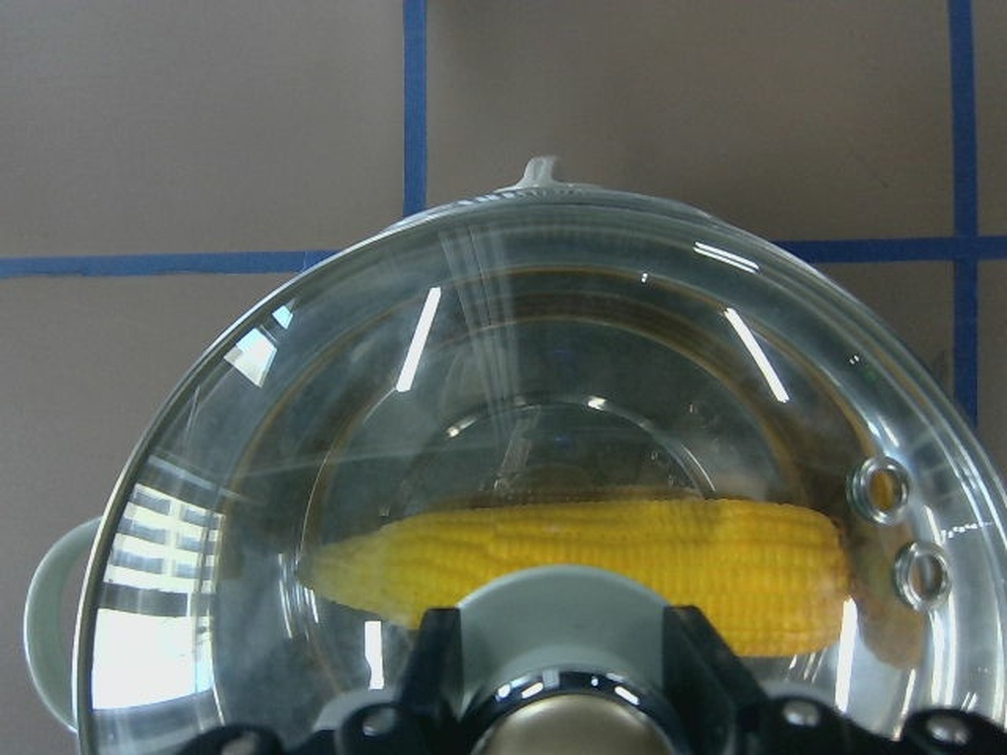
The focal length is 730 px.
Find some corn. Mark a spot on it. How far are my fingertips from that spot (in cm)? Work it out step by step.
Where the fingertips would meet: pixel (562, 645), depth ≈ 16.0 cm
Corn: pixel (760, 565), depth ≈ 22.3 cm
Ahead = object depth - fingertip depth = 22.3 - 16.0 = 6.3 cm
Right of the fingertips ≈ 6.5 cm
Down from the fingertips ≈ -0.1 cm
Straight-line distance = √(ahead² + right² + down²) = √(6.3² + 6.5² + (-0.1)²) = 9.1 cm
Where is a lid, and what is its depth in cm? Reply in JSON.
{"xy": [546, 373], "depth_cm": 24.9}
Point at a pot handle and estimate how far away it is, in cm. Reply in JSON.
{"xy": [47, 656], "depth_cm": 21.4}
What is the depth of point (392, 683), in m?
0.235
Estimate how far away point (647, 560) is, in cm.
22.5
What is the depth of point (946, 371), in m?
0.312
